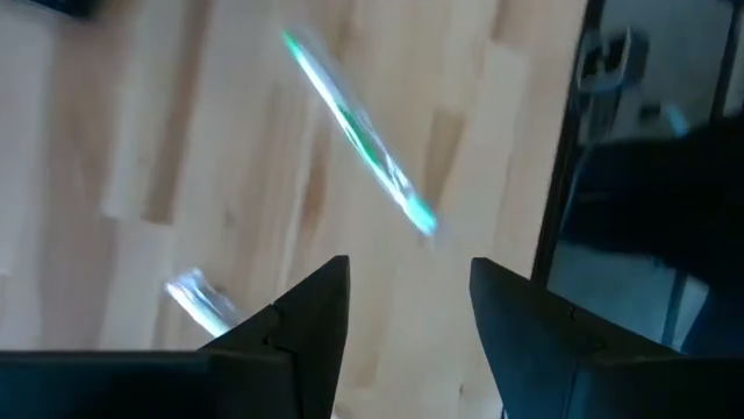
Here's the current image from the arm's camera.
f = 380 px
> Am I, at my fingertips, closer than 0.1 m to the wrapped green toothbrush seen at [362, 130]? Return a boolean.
false
